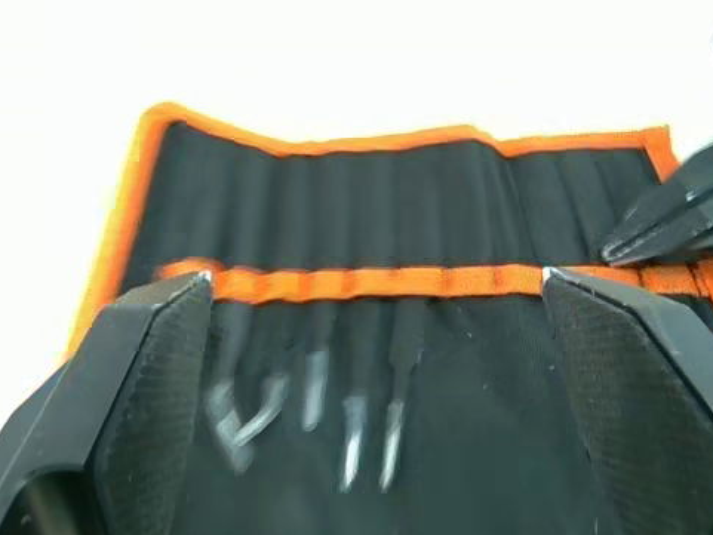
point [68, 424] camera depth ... 60 millimetres
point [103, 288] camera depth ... 203 millimetres
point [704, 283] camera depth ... 198 millimetres
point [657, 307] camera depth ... 77 millimetres
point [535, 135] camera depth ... 231 millimetres
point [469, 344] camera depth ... 188 millimetres
